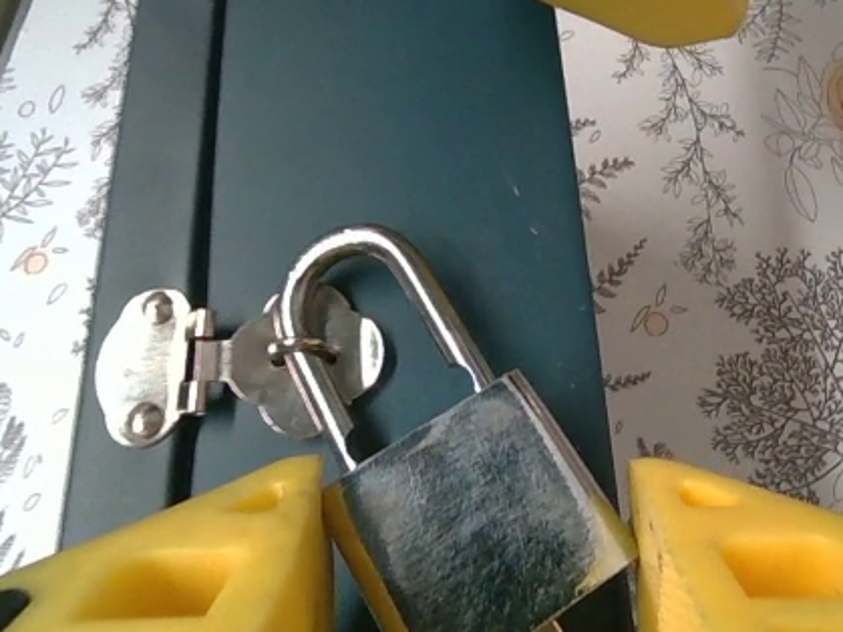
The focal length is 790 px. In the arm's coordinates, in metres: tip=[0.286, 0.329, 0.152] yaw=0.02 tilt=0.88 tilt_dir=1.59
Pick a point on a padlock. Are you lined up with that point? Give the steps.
Padlock: pixel (475, 532)
Going straight down, the gripper lands at: (480, 498)
Offset right in the image ≈ -0.001 m
Offset up in the image ≈ -0.004 m
Image right, in the arm's axes = (cos(yaw), sin(yaw)) = (cos(0.02), sin(0.02)) = (1.000, 0.020)
Image up, in the arm's axes = (-sin(yaw), cos(yaw)) = (-0.020, 1.000)
Move = offset right × image right + offset up × image up = -0.001 × (1.000, 0.020) + (-0.004) × (-0.020, 1.000) = (-0.001, -0.004) m
Target = tip + move = (0.286, 0.329) + (-0.001, -0.004) = (0.285, 0.325) m
Distance to move = √((-0.001)² + (-0.004)²) = 0.004 m
Lined up (within 0.02 m)? 0.004 < 0.02, so yes
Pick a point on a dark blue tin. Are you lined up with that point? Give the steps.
Dark blue tin: pixel (367, 101)
Going straight down, the gripper lands at: (480, 498)
Offset right in the image ≈ -0.018 m
Offset up in the image ≈ 0.065 m
Image right, in the arm's axes = (cos(yaw), sin(yaw)) = (cos(0.02), sin(0.02)) = (1.000, 0.020)
Image up, in the arm's axes = (-sin(yaw), cos(yaw)) = (-0.020, 1.000)
Move = offset right × image right + offset up × image up = -0.018 × (1.000, 0.020) + 0.065 × (-0.020, 1.000) = (-0.019, 0.065) m
Target = tip + move = (0.286, 0.329) + (-0.019, 0.065) = (0.267, 0.394) m
Distance to move = √((-0.019)² + 0.065²) = 0.068 m
Lined up (within 0.02 m)? 0.068 ≥ 0.02, so no
